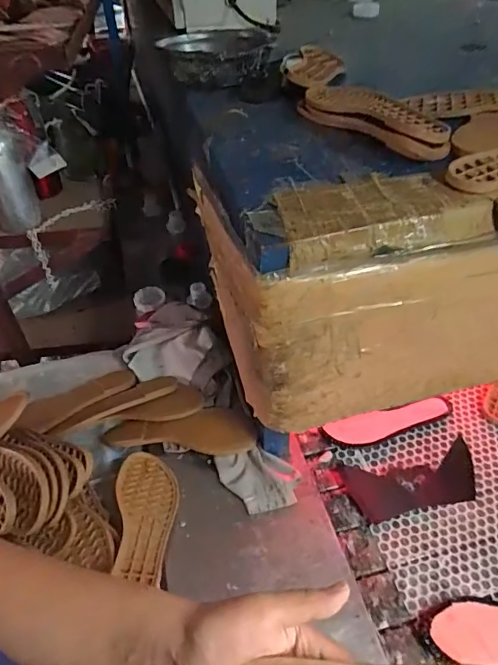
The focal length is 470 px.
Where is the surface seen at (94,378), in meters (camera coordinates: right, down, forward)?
(-0.291, 0.087, 0.883)

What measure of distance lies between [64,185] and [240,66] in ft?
1.687

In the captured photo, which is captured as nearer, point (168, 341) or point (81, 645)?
point (81, 645)

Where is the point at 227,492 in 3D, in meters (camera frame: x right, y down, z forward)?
(-0.032, 0.238, 0.698)

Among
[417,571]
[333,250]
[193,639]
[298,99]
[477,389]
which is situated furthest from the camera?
[477,389]

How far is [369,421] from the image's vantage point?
793mm

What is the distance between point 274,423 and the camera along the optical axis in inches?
25.57

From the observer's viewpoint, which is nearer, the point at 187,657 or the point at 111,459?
the point at 187,657

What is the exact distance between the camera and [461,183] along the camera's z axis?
52.5 cm

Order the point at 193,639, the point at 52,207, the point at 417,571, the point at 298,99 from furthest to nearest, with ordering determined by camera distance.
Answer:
the point at 52,207
the point at 298,99
the point at 417,571
the point at 193,639

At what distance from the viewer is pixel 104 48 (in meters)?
1.784

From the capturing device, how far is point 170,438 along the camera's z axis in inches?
29.42

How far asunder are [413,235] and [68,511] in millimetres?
561

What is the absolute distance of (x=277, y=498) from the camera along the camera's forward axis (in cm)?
69.1

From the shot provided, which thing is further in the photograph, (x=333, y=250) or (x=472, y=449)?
(x=472, y=449)

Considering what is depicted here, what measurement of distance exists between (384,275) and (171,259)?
78.3 centimetres

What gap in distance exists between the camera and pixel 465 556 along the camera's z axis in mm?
653

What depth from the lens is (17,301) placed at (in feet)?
3.740

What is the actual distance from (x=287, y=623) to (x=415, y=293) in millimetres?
382

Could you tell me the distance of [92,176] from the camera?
1.073m

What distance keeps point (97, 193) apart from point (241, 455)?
709mm

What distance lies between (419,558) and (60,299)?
1026 millimetres

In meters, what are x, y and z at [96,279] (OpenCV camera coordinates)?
(-0.402, -0.139, 1.237)
